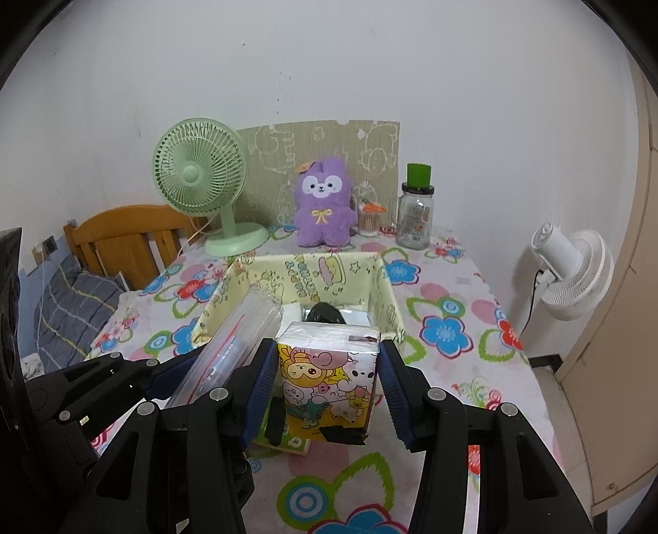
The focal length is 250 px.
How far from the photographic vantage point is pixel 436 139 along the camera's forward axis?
526mm

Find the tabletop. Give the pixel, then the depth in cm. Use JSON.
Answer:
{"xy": [452, 370], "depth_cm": 27.6}

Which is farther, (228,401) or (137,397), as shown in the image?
(137,397)

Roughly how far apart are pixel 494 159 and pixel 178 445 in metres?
0.784

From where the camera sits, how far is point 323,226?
544mm

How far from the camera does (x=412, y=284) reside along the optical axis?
0.435m

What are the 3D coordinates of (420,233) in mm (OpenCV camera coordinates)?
(200, -104, 514)

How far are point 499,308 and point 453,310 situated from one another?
0.316 ft

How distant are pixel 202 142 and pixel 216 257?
27.2cm

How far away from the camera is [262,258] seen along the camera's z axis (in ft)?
1.086

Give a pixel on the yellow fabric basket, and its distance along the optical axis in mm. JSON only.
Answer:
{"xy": [383, 296], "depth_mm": 269}

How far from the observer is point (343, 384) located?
0.118m

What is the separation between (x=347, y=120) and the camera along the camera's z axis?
532mm

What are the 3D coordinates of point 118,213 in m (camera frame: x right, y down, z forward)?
(-0.786, -0.255, 0.687)

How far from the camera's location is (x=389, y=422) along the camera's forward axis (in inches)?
9.02

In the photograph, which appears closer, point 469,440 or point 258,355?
point 469,440

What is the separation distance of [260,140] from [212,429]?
67.9cm

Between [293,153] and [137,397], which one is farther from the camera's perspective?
[293,153]

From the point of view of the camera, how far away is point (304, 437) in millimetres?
133

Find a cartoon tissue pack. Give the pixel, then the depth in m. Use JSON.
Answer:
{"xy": [325, 386], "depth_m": 0.120}
